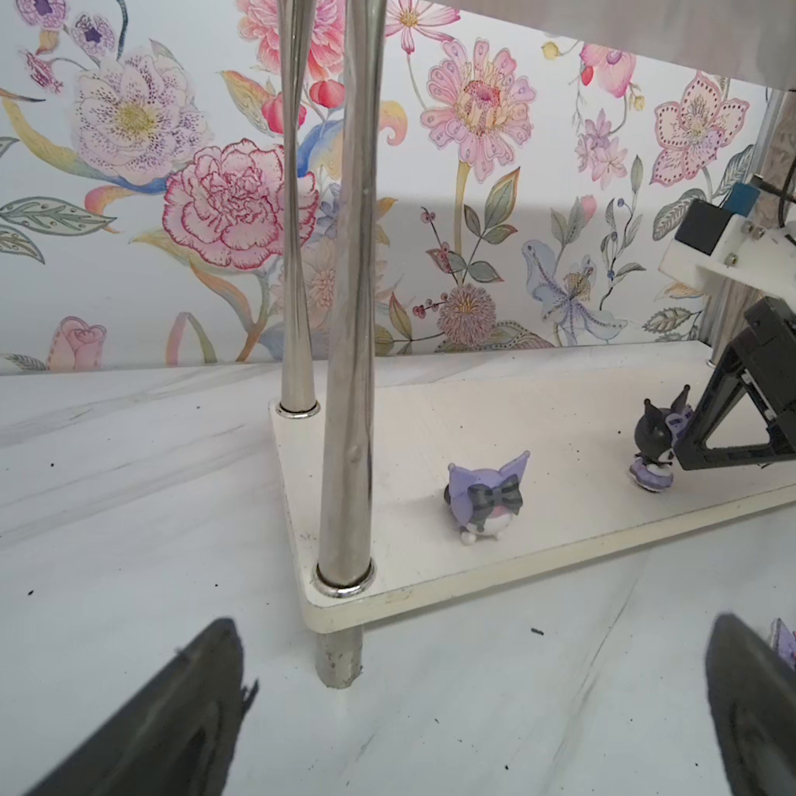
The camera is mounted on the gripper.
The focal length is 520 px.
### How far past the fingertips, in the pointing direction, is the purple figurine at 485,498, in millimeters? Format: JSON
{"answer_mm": 150}

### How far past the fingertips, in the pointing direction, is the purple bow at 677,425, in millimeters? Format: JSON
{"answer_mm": 219}

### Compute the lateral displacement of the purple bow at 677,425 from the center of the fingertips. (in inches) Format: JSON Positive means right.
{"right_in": 5.2}

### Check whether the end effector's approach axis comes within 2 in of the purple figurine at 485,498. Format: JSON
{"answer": false}

